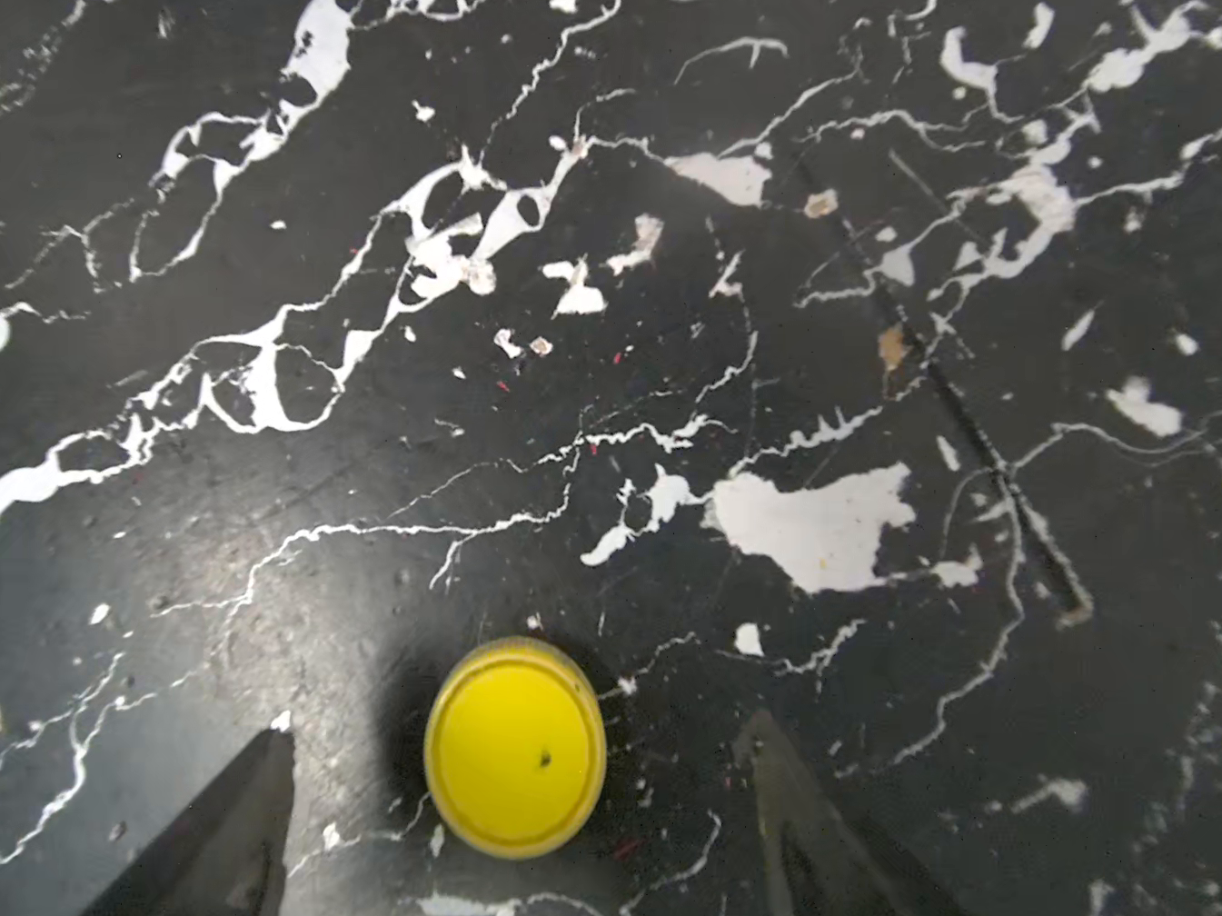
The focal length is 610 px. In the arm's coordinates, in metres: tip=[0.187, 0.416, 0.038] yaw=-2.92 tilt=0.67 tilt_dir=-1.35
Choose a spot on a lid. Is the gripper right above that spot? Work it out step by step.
Lid: at (515, 749)
Where the gripper would land: (531, 734)
Offset right in the picture: about -0.003 m
Offset up in the picture: about -0.002 m
Picture right, in the arm's axes = (cos(yaw), sin(yaw)) = (cos(-2.92), sin(-2.92)) = (-0.976, -0.220)
Picture up, in the arm's axes = (-sin(yaw), cos(yaw)) = (0.220, -0.976)
Move = offset right * picture right + offset up * picture up = -0.003 * (-0.976, -0.220) + (-0.002) * (0.220, -0.976) = (0.002, 0.003) m
New position = tip + move = (0.187, 0.416) + (0.002, 0.003) = (0.189, 0.419) m
Length of the move = sqrt(0.002^2 + 0.003^2) = 0.004 m
Lined up (within 0.02 m)? 0.004 < 0.02, so yes
